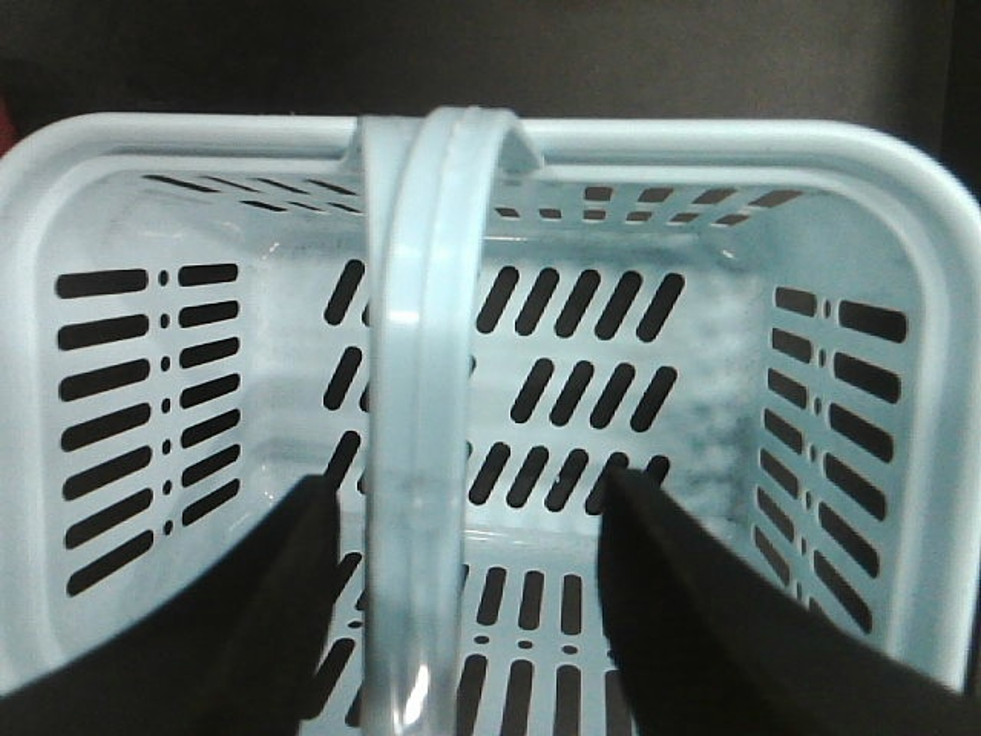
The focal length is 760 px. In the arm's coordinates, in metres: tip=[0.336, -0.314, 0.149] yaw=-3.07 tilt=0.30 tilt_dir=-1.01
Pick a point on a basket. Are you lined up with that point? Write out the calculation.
Basket: pixel (727, 307)
Going straight down, the gripper lands at: (470, 519)
Offset right in the image ≈ 0.084 m
Offset up in the image ≈ 0.017 m
Image right, in the arm's axes = (cos(yaw), sin(yaw)) = (cos(-3.07), sin(-3.07)) = (-0.997, -0.072)
Image up, in the arm's axes = (-sin(yaw), cos(yaw)) = (0.072, -0.997)
Move = offset right * image right + offset up * image up = 0.084 * (-0.997, -0.072) + 0.017 * (0.072, -0.997) = (-0.083, -0.023) m
New position = tip + move = (0.336, -0.314) + (-0.083, -0.023) = (0.253, -0.337) m
Length of the move = sqrt((-0.083)^2 + (-0.023)^2) = 0.086 m
Lined up (within 0.02 m)? 0.086 >= 0.02, so no
